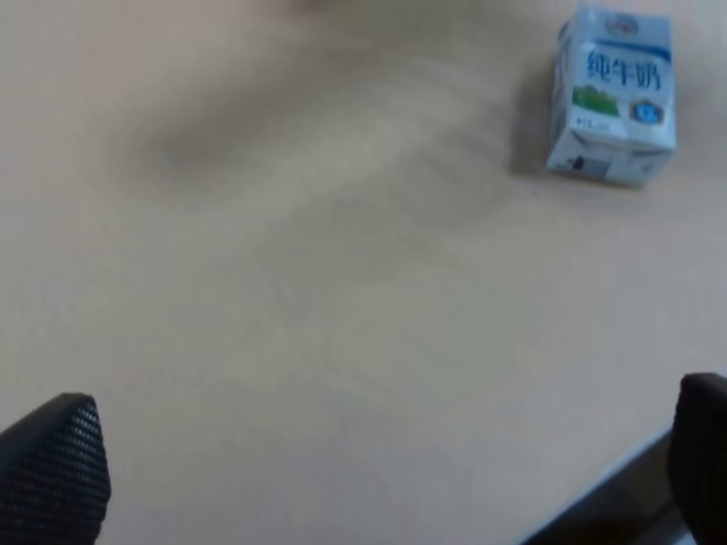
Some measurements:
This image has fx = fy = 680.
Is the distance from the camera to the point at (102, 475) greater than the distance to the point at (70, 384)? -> Nope
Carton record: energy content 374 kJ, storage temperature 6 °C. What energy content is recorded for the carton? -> The carton's recorded energy content is 374 kJ.
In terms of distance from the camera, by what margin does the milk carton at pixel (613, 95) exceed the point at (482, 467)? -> About 49 mm
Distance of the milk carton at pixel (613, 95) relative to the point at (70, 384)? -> About 266 mm
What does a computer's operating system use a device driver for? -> To communicate with a hardware device
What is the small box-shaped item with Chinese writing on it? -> A milk carton
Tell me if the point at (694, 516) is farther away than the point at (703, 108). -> Nope
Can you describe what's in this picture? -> A small blue and white carton with Chinese writing sits on a pale beige surface, with dark gripper fingers showing at the lower corners.
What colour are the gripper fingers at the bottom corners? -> The gripper fingers are black.
